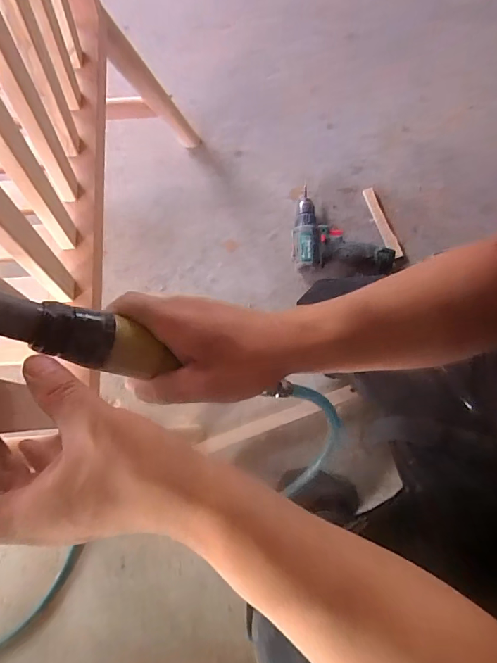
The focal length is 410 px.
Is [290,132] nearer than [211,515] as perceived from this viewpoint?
No

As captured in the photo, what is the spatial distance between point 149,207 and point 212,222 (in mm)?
152

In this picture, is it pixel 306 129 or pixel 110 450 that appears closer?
pixel 110 450

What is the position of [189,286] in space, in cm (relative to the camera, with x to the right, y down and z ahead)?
(-12.9, -9.7, 89.7)

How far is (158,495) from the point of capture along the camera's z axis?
0.22m

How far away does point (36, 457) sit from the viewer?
0.29 metres

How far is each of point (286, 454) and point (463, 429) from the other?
38.8 cm

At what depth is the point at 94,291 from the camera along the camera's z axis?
1.664 feet

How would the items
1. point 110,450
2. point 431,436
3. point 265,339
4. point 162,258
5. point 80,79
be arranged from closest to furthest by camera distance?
point 110,450 → point 265,339 → point 431,436 → point 80,79 → point 162,258

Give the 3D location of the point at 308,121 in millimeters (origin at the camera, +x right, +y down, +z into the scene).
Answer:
(138, -483, 947)

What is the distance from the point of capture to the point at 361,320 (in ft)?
0.99

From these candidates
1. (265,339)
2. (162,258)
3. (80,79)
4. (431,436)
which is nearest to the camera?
(265,339)

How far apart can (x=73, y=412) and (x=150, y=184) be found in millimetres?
829

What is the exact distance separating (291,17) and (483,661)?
122.3 centimetres

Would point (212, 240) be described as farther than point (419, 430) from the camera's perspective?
Yes

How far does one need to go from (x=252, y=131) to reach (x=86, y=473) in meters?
0.91

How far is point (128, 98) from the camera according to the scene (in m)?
0.83

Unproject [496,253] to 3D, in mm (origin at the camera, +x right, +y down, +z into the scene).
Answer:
(202, -64, 336)

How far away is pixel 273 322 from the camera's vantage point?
29.6cm

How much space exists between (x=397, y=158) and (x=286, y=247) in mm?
310

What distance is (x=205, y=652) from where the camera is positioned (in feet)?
2.29

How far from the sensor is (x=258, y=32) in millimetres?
1006

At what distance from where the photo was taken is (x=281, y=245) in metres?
0.90
